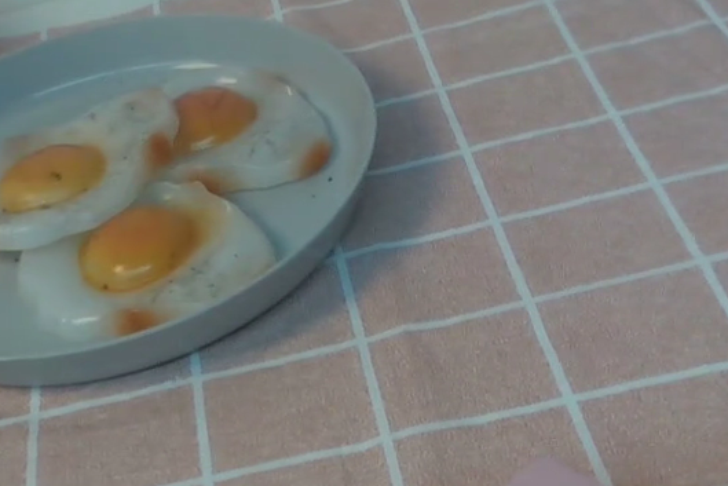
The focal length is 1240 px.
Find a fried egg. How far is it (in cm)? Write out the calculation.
Position in the image: (176, 251)
Endpoints: (39, 320), (242, 212)
Apparent size = sqrt((242 - 39)^2 + (320 - 212)^2) = 230 px
Physical size: about 7.1 cm
Depth = focal length * physical size / apparent size = 1240 * 7.1 / 230 = 38.3 cm
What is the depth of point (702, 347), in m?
0.323
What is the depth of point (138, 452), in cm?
34.0
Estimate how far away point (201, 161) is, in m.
0.418
